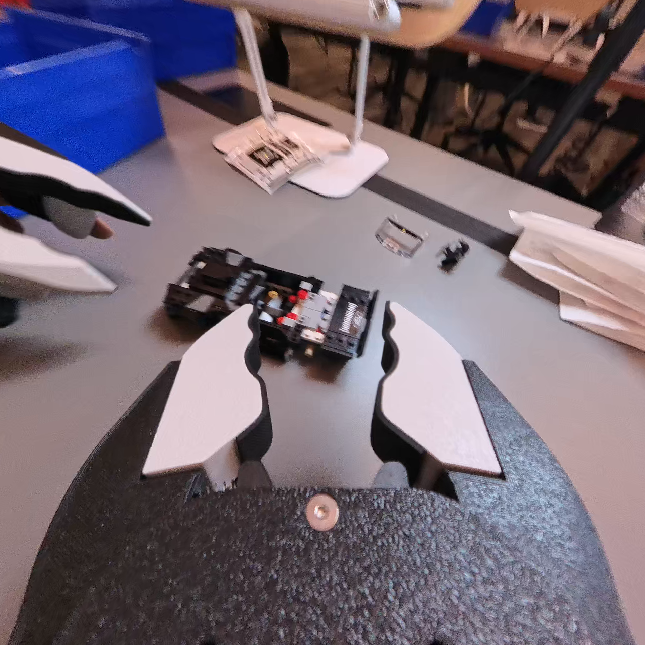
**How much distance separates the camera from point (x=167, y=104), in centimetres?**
It's 46.5 cm away.

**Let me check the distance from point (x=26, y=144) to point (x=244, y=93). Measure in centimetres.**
approx 48.4 cm

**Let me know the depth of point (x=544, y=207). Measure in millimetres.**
About 374 mm.

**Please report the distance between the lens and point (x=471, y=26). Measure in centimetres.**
Point (x=471, y=26) sits about 118.2 cm away.

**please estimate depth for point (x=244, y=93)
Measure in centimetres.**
Estimated at 52.5 cm.

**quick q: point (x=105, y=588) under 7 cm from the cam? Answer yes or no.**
yes

